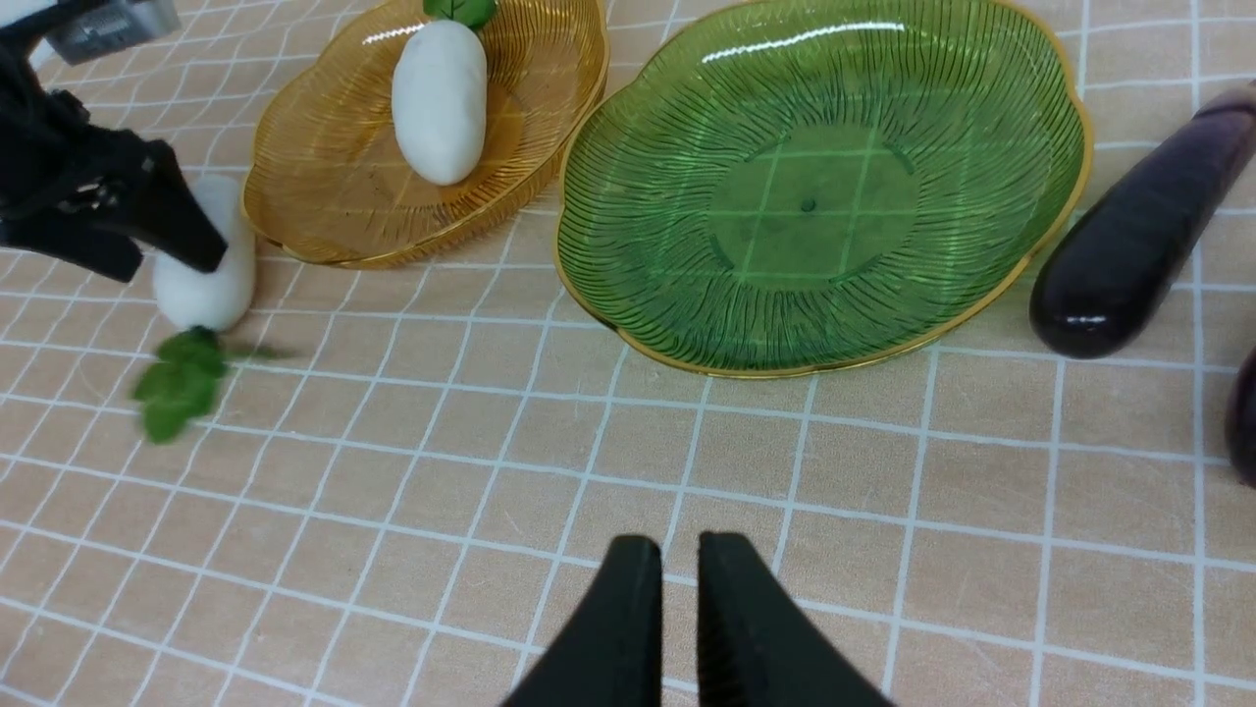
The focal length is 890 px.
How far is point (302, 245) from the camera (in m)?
0.53
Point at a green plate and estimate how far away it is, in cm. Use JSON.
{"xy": [826, 175], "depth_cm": 42.2}
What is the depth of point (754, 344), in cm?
38.9
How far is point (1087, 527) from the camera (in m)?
0.31
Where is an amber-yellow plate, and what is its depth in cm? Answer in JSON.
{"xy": [341, 204], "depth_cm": 57.0}
